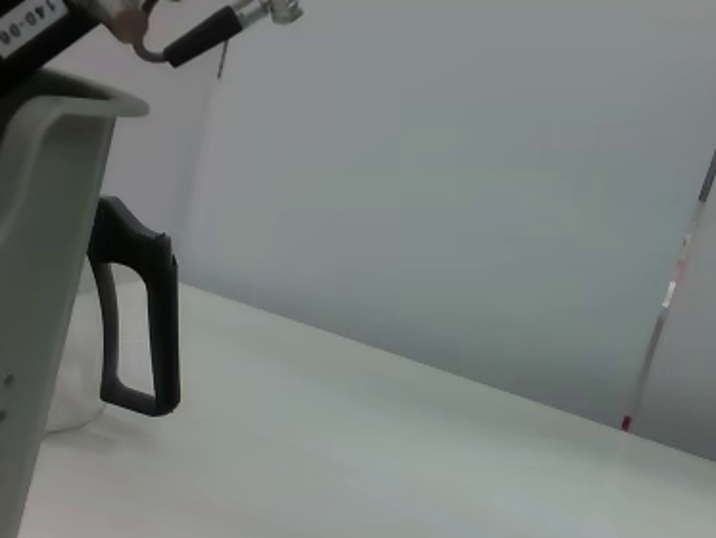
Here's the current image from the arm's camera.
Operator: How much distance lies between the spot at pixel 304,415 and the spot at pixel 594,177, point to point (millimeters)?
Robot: 328
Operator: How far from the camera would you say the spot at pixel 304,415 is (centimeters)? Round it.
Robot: 72
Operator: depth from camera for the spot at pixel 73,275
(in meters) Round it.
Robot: 0.32
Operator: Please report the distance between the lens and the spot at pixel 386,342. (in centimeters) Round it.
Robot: 96
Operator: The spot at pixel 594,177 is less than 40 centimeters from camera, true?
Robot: no
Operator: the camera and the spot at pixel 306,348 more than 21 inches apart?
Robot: yes
